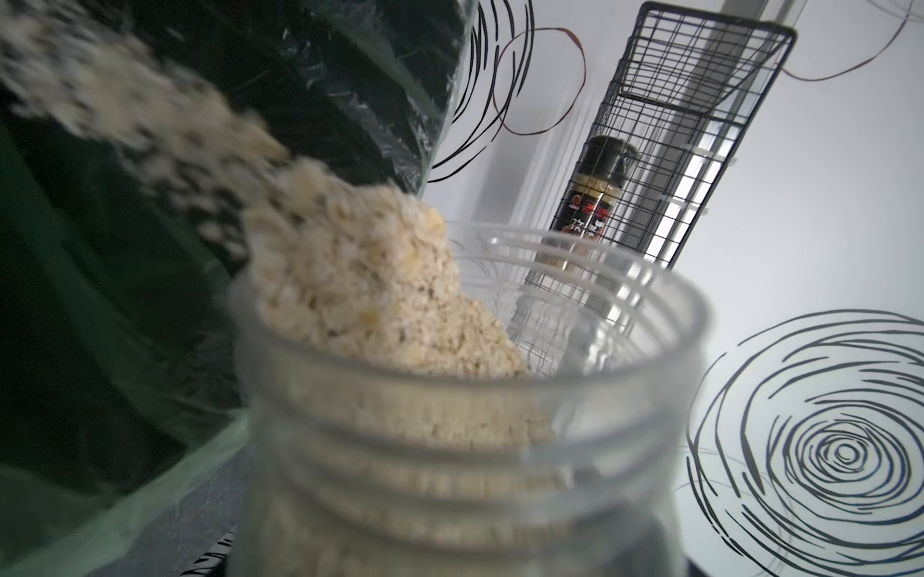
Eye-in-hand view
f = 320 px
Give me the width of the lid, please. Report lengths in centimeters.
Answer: About 3.7 cm.
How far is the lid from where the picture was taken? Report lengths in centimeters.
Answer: About 24.1 cm.
